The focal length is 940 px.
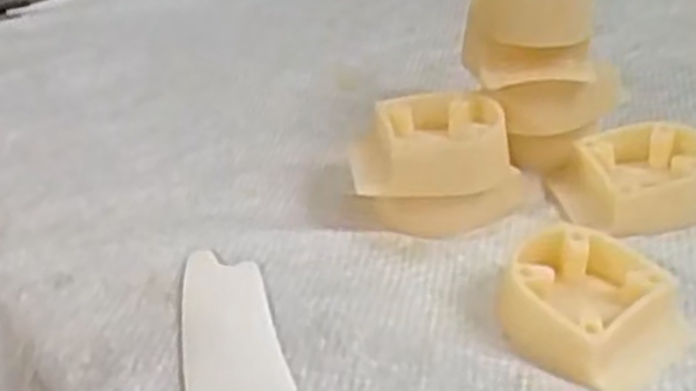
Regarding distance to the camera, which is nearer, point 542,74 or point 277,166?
point 542,74

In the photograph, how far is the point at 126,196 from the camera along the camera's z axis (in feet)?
1.30

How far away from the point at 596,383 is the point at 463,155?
10.2 cm

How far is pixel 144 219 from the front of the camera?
380 millimetres

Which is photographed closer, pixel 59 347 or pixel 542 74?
pixel 59 347

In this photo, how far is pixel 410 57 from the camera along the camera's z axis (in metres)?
0.51

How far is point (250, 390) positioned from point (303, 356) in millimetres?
22

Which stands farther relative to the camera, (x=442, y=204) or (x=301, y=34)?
(x=301, y=34)

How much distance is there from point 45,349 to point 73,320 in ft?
0.05

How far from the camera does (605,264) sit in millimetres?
329

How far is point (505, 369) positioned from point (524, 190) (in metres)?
0.10

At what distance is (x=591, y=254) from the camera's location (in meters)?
0.33

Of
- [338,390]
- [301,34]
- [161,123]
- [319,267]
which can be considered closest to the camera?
[338,390]

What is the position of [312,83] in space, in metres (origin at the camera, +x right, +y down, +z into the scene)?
(-0.018, -0.058, 0.484)

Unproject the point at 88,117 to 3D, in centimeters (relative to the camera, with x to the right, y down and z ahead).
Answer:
(-12.7, -3.8, 45.8)

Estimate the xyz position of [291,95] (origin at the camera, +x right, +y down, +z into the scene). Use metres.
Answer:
(-0.029, -0.051, 0.474)

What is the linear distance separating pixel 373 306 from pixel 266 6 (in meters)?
0.30

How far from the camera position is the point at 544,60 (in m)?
0.37

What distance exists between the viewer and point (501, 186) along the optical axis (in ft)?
1.20

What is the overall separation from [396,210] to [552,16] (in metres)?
0.10

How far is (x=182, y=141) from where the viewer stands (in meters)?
0.44

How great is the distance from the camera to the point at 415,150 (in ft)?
1.19

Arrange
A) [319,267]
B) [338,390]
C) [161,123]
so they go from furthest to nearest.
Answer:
[161,123]
[319,267]
[338,390]
